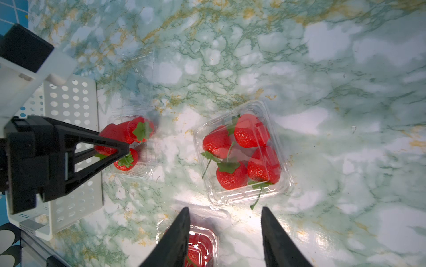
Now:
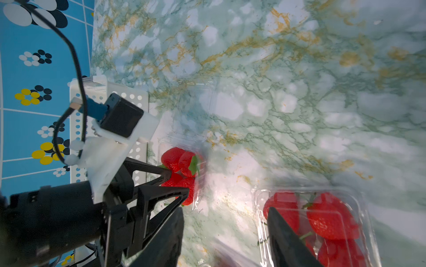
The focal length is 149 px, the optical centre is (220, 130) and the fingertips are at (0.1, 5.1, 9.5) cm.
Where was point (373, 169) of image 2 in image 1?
[276, 90]
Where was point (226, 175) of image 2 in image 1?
[175, 135]
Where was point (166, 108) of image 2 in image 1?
[114, 90]
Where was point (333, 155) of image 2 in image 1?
[250, 88]
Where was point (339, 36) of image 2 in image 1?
out of view
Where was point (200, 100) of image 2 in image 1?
[145, 74]
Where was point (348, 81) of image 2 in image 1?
[251, 29]
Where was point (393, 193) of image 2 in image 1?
[289, 103]
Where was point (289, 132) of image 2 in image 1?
[218, 80]
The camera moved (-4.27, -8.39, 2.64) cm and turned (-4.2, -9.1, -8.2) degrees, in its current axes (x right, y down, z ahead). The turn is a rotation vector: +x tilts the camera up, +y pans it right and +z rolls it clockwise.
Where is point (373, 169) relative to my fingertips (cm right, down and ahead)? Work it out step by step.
In image 1: (276, 90)
Lens distortion: small
With the camera's turn undone = (276, 90) rotated by (4.2, 9.1, 8.2) degrees = (313, 85)
Disparity in y = 85 − 169 = -84 px
Pixels from centre = 85 − 130 = -45 px
Depth = (focal length × move down − pixels from centre × move ahead) ÷ disparity = (149 × (-8.39) − (-45) × 2.64) ÷ (-84) = (-1250.11 − (-118.8)) ÷ (-84) = -1131.31 ÷ (-84) = 13.5 cm
Right of the camera ≈ 13.9 cm
Down from the camera ≈ 3.3 cm
Offset = (right, down, depth) − fingertips = (13.9, 3.3, 13.5) − (0.1, 5.1, 9.5) = (13.8, -1.8, 4.0) cm
Between the fingers? no
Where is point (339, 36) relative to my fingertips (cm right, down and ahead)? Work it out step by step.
In image 1: out of view, so can't triangulate
Estimated depth ≈ 15.7 cm
Right of the camera ≈ 12.5 cm
Down from the camera ≈ -9.3 cm
Offset = (right, down, depth) − fingertips = (12.5, -9.3, 15.7) − (0.1, 5.1, 9.5) = (12.4, -14.4, 6.2) cm
Between the fingers? no
